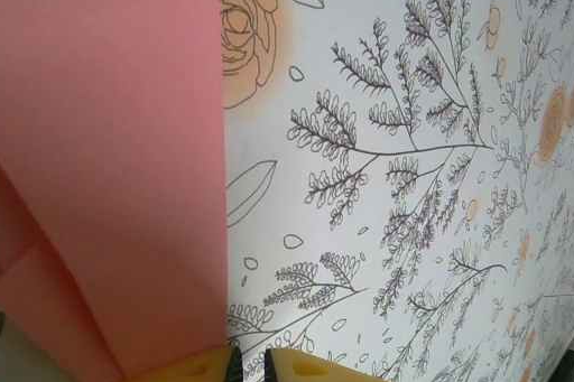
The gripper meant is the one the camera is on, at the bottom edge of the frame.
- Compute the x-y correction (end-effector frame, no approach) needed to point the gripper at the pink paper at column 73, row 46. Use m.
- Jog 0.024 m left and 0.066 m up.
